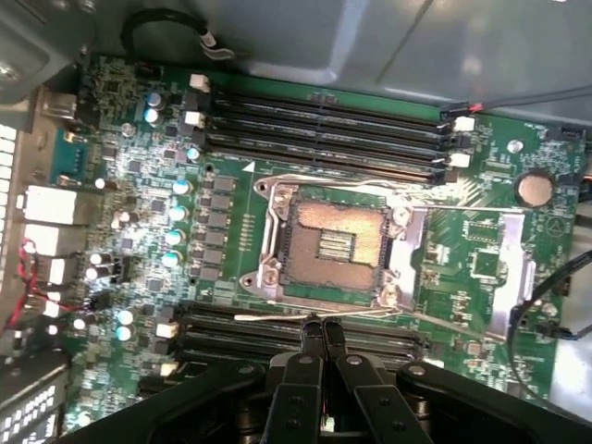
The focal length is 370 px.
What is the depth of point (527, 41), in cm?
13.9
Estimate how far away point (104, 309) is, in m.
0.204
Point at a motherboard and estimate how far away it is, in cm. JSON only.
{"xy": [166, 214], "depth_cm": 20.8}
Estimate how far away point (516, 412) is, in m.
0.081
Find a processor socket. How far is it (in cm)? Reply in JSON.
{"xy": [334, 243], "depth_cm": 21.0}
